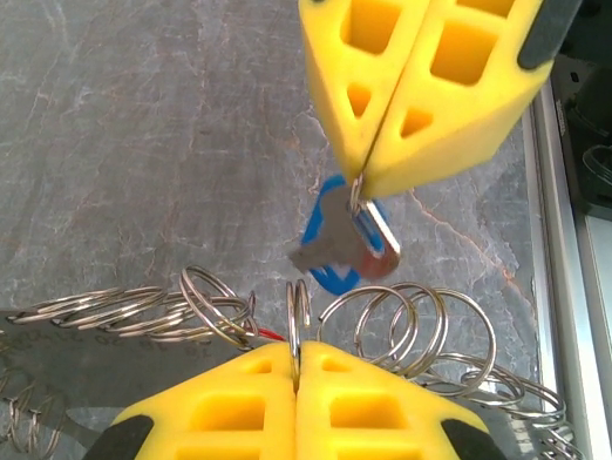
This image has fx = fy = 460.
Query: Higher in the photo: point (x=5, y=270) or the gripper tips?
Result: point (x=5, y=270)
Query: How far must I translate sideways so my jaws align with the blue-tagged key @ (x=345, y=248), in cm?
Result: right: 1.2 centimeters
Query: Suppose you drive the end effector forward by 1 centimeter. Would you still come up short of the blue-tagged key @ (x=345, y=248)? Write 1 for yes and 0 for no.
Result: 1
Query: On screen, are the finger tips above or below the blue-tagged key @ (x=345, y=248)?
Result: below
